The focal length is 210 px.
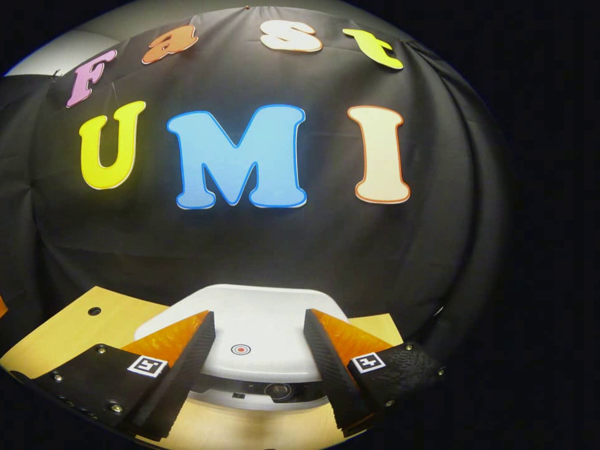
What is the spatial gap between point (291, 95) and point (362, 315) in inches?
29.68

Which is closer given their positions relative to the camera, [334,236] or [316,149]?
[316,149]

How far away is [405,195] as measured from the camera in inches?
19.25

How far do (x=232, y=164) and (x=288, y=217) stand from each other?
0.192 m

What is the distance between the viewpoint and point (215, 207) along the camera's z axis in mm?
449

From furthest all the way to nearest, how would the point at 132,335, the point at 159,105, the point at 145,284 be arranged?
the point at 145,284 > the point at 159,105 > the point at 132,335

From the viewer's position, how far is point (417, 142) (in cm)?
45.0

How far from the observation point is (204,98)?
361 millimetres

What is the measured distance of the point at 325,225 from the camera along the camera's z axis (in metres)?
0.493

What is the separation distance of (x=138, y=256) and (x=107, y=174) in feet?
0.994

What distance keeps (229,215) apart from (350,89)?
0.492 m

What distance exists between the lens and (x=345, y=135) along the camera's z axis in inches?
17.07

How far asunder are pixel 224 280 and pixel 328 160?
1.466 ft

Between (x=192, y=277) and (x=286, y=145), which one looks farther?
(x=192, y=277)

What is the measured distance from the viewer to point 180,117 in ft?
1.199

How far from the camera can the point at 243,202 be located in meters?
0.454

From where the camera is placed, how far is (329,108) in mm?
409

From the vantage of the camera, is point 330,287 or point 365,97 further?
point 330,287

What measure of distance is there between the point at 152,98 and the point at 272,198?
1.566ft

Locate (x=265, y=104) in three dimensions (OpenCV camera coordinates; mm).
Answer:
(-64, -323, 390)

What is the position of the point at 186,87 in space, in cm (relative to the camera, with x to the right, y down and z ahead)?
(-26.3, -41.6, 33.9)

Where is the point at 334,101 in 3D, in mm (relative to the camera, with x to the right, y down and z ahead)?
(103, -341, 404)

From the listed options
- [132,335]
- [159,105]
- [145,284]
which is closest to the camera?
[132,335]
